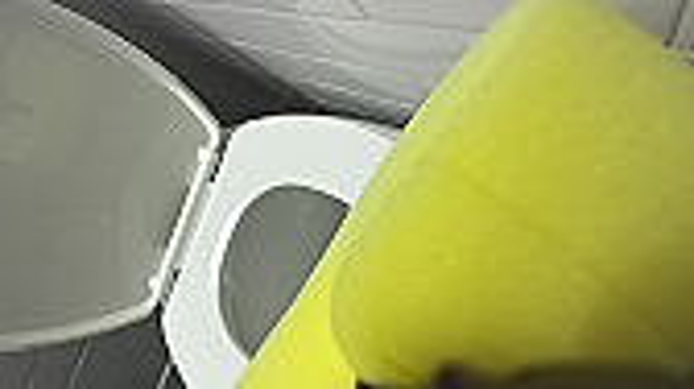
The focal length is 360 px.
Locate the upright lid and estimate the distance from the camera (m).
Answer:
(84,175), 0.430 m

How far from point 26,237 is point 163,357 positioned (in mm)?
674

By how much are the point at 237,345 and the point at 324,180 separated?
0.23 m

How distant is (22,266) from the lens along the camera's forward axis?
0.41 meters

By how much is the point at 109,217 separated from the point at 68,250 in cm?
5.8

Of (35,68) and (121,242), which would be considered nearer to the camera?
(35,68)

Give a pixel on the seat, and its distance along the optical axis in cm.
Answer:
[299, 155], 43.2 cm

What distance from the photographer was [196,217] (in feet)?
1.63

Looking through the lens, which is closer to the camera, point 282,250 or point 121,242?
point 121,242

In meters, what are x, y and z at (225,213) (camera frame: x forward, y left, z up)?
(0.486, 0.151, -0.021)

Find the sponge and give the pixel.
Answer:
(539,208)

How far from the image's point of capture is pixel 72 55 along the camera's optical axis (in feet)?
1.26

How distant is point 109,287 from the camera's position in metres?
0.47

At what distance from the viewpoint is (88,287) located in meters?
0.45

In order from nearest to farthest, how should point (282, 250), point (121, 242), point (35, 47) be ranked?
point (35, 47)
point (121, 242)
point (282, 250)

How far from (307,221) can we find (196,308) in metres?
0.22

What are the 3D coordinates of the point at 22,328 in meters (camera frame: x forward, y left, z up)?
(0.411, 0.361, -0.151)

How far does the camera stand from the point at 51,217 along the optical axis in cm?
41.7

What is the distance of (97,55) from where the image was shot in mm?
396

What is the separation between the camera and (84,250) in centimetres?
44.3
